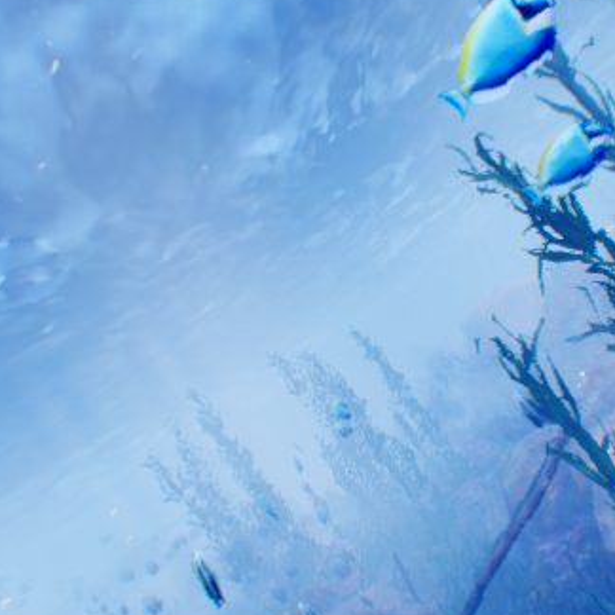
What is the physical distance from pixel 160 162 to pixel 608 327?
12.5 m

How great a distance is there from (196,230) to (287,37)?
8.36 m

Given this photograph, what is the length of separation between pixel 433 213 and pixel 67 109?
35293 mm

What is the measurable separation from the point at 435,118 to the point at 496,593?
20395mm

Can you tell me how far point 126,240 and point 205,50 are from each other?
7.25 meters

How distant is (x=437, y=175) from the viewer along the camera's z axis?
35.4 meters

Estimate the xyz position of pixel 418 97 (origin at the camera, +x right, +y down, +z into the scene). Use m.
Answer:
(4.42, -8.28, 23.07)

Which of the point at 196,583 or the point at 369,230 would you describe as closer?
the point at 369,230

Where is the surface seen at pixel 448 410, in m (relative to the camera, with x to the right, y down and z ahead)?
(10.08, 7.11, 42.36)

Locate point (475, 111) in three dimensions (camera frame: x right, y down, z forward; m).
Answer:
(8.43, -9.85, 29.10)

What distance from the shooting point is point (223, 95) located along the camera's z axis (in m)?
15.2

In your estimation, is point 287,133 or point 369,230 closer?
point 287,133

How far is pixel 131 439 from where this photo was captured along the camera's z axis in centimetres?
4583

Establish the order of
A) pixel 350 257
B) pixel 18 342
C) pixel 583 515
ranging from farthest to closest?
pixel 350 257 > pixel 18 342 > pixel 583 515

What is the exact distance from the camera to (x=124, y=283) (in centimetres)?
2137

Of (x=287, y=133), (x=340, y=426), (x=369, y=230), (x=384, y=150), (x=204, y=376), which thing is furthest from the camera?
(x=204, y=376)

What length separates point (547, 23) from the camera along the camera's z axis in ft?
9.70

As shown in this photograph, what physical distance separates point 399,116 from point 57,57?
1524 centimetres

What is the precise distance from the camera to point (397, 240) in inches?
1753

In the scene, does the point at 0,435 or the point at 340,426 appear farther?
the point at 0,435

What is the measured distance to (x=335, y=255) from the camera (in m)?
36.5

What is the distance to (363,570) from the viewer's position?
1840 cm

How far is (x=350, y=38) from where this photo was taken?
53.7 feet
